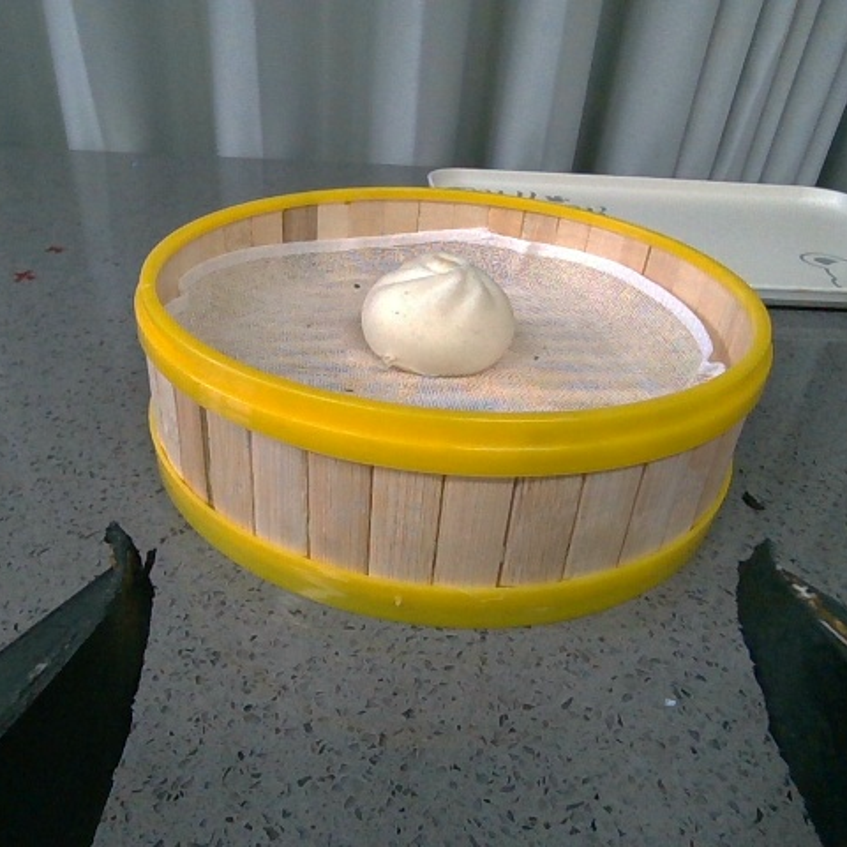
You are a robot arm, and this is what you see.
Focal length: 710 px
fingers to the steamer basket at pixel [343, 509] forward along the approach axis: 7cm
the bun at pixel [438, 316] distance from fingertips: 17cm
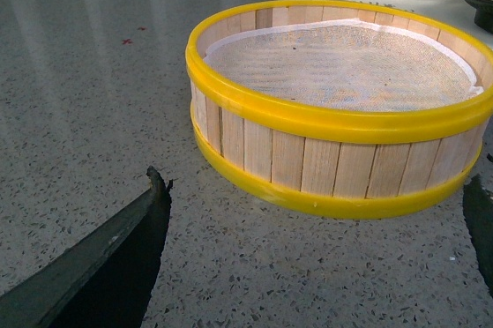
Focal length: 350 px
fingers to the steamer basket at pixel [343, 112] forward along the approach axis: 7cm
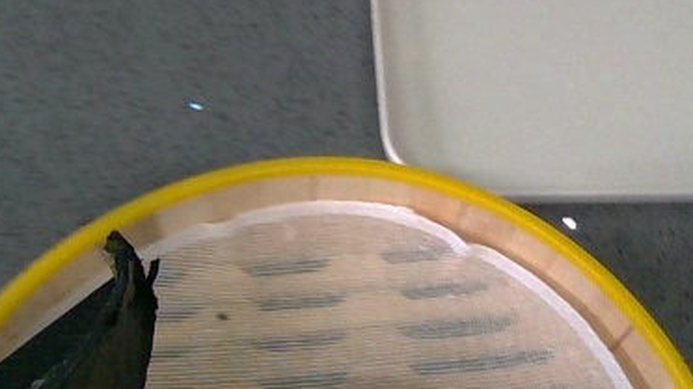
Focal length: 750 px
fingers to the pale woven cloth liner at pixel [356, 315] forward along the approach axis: 11cm
